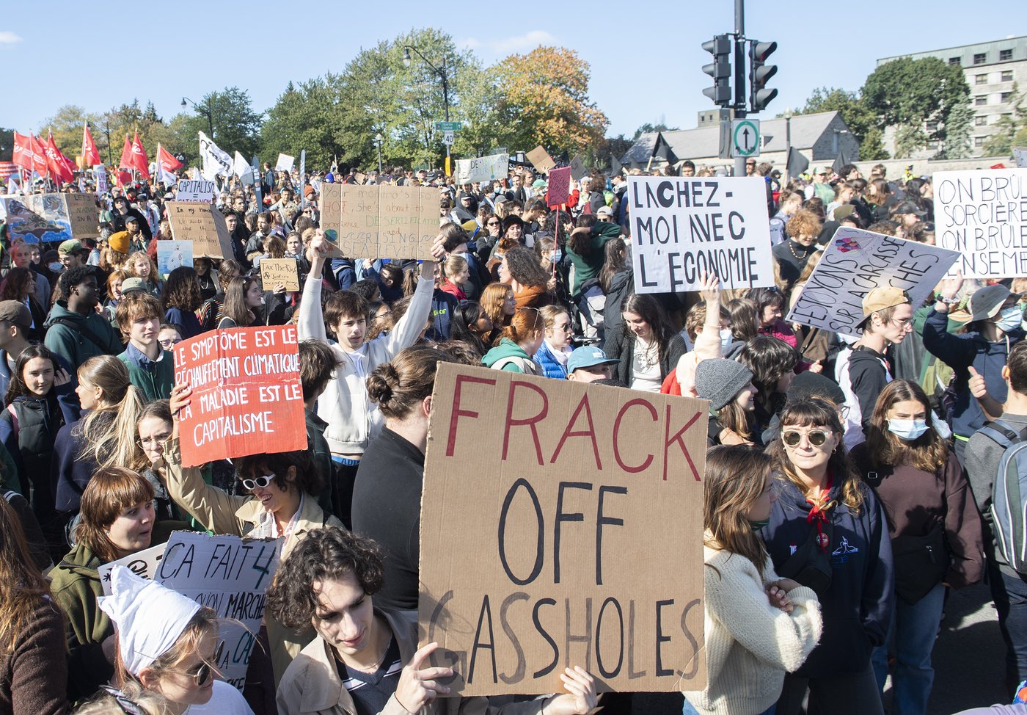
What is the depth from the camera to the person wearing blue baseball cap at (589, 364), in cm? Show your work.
Edge pixels: (567, 361), (619, 361)
Physical size parallel to the image plane ~ 29.1 cm
Size in pixels = 619 - 567 = 52 px
Focal length ~ 860 px
Distance from the camera = focal length * physical size / size in pixels = 860 * 29.1 / 52 = 481.3 cm
